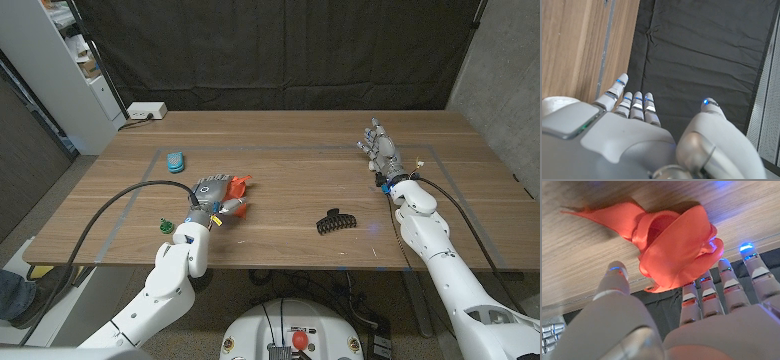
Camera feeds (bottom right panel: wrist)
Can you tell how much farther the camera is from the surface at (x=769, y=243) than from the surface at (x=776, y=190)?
26.7 cm, approximately.
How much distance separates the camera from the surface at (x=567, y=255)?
Its depth is about 18.8 cm.
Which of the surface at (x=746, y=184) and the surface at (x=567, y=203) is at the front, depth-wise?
the surface at (x=567, y=203)
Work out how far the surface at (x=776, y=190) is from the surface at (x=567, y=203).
It comes to 19.4 cm.
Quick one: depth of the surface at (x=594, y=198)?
It's 11.1 cm away.
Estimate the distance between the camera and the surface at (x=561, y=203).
Its depth is about 10.9 cm.
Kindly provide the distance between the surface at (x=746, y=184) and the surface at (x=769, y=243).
Roughly 37.6 cm in a straight line.
